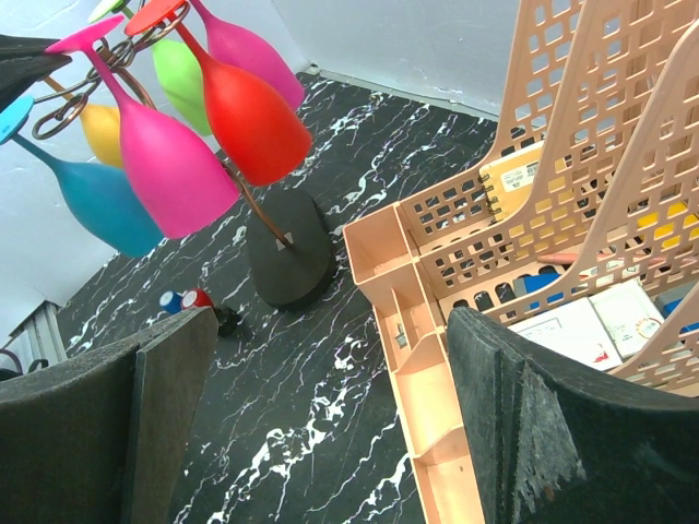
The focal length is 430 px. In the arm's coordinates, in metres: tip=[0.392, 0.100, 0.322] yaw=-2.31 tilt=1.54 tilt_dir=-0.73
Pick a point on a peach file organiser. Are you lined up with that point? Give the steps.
Peach file organiser: at (603, 75)
Spot straight below the gripper: (483, 479)
Offset right in the image ≈ 0.162 m
Offset up in the image ≈ 0.206 m
Image right, in the arm's axes = (cos(yaw), sin(yaw)) = (cos(-2.31), sin(-2.31)) = (-0.674, -0.739)
Image up, in the arm's axes = (-sin(yaw), cos(yaw)) = (0.739, -0.674)
Move = offset right × image right + offset up × image up = 0.162 × (-0.674, -0.739) + 0.206 × (0.739, -0.674) = (0.043, -0.259) m
Target = tip + move = (0.392, 0.100) + (0.043, -0.259) = (0.435, -0.159) m
Distance to move = √(0.043² + (-0.259)²) = 0.263 m
Lined up (within 0.02 m)? 0.263 ≥ 0.02, so no
